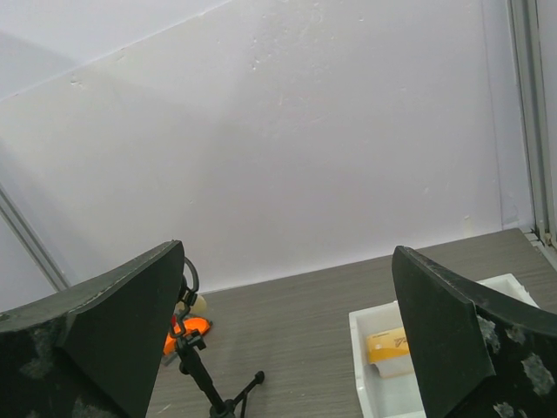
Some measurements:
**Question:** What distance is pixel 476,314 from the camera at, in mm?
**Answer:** 81 mm

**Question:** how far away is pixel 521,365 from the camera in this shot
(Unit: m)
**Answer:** 0.064 m

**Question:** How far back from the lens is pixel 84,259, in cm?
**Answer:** 103.9 cm

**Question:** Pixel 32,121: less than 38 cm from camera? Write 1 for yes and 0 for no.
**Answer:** 0

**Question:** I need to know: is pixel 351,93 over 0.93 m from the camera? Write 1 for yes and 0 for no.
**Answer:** 0

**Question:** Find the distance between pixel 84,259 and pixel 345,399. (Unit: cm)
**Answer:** 81.5 cm

